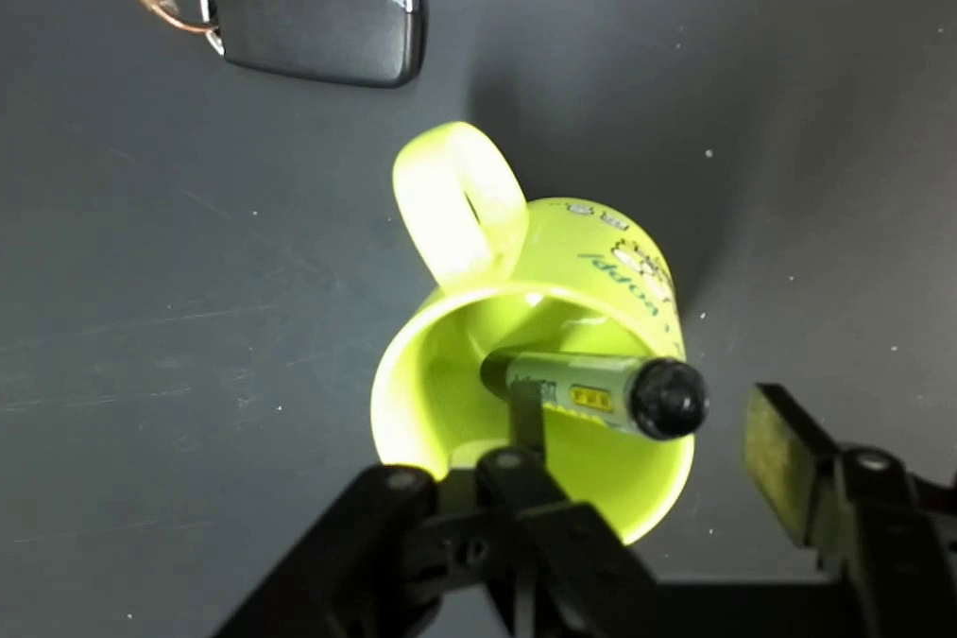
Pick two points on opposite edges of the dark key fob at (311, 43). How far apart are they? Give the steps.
Real size ~ 7.3 cm
Edges: (212, 43), (422, 43)
Size in pixels = 422 - 212 = 210 px
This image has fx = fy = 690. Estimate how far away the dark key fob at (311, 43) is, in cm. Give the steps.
Distance = focal length * real size / size in pixels = 690 * 7.3 / 210 = 24.0 cm
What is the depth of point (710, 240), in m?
0.25
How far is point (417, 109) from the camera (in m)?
0.25
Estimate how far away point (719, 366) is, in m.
0.27
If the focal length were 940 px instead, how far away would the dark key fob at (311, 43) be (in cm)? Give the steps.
Distance = focal length * real size / size in pixels = 940 * 7.3 / 210 = 32.7 cm
